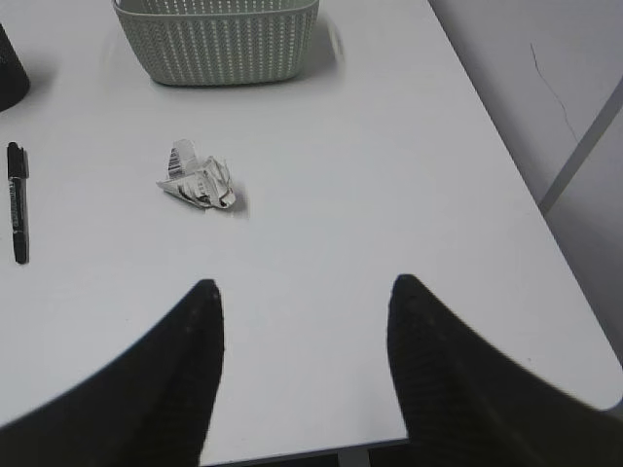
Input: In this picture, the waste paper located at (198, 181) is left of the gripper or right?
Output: Left
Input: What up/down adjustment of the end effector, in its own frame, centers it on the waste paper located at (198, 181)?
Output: 73 millimeters down
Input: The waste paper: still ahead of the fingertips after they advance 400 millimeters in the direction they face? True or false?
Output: False
